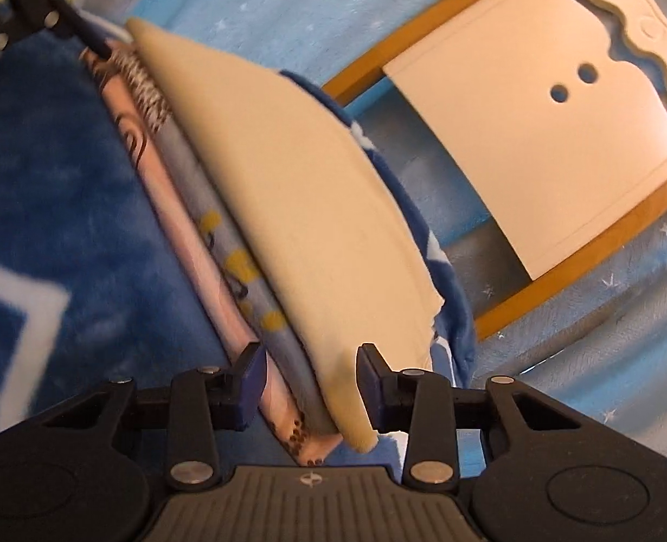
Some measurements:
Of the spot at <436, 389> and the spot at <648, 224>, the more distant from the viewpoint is the spot at <648, 224>.
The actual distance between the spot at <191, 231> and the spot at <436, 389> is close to 12 cm.
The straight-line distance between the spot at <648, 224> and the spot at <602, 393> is 17 cm.
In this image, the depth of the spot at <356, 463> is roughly 19 cm.
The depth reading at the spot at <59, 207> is 14 cm.
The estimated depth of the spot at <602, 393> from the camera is 31 cm.
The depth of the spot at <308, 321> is 16 cm.
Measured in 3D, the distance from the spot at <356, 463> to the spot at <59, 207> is 18 cm.
